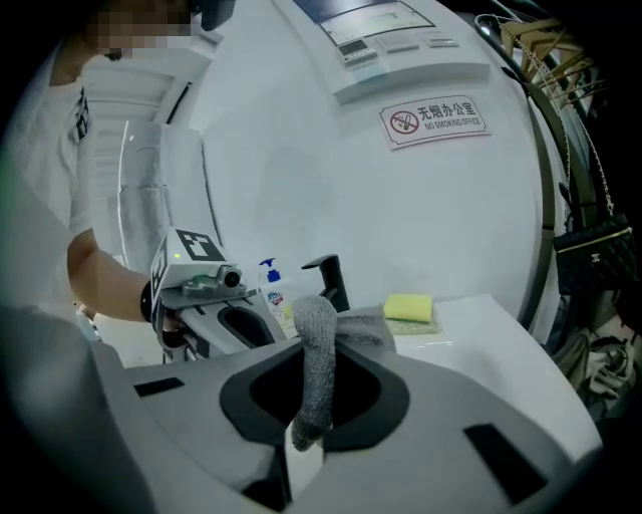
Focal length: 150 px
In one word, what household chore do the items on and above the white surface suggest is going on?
Cleaning
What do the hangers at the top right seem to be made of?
The hangers seem to be made of wood.
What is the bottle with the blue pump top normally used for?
It is normally used for dispensing a liquid, such as soap, by pressing the pump.
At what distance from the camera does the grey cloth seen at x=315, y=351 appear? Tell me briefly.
0.085 metres from the camera.
